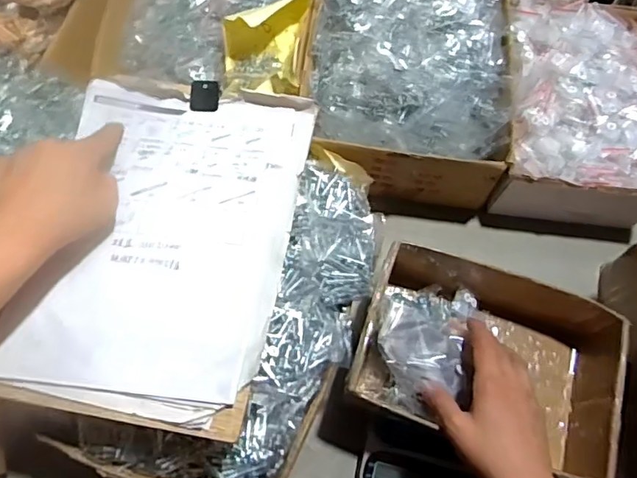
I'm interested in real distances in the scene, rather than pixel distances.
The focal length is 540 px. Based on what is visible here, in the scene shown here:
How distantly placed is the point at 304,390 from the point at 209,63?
1.422 feet

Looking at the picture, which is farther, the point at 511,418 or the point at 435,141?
the point at 435,141

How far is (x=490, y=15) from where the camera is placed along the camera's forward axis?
0.667 metres

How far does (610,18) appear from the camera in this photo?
0.659 m

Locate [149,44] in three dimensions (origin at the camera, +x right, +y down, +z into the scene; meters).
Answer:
(-0.217, -0.250, 0.686)

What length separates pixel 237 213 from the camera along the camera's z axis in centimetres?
49.6

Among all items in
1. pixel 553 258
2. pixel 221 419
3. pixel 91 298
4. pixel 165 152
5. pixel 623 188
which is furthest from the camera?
pixel 553 258

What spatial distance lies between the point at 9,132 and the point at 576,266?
66.6 cm

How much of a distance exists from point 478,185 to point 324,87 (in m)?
0.223

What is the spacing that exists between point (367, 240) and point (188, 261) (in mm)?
173

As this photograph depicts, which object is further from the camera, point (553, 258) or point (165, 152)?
point (553, 258)

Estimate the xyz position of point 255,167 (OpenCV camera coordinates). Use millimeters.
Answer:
(-61, -69, 519)

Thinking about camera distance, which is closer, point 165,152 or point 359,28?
point 165,152

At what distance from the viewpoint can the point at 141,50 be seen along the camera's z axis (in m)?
0.687

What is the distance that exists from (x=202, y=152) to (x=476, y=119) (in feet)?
1.051

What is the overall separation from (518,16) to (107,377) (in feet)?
2.107

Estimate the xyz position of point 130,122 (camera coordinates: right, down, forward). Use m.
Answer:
(-0.184, -0.115, 0.531)

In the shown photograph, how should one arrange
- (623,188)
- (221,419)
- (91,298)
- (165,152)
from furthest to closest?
(623,188) → (165,152) → (91,298) → (221,419)

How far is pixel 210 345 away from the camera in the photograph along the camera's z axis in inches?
17.58

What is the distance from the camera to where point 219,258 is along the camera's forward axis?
0.477 m

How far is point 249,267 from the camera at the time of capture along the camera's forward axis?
0.471 m

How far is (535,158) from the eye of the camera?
0.614 meters

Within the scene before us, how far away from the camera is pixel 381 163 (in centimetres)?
61.7
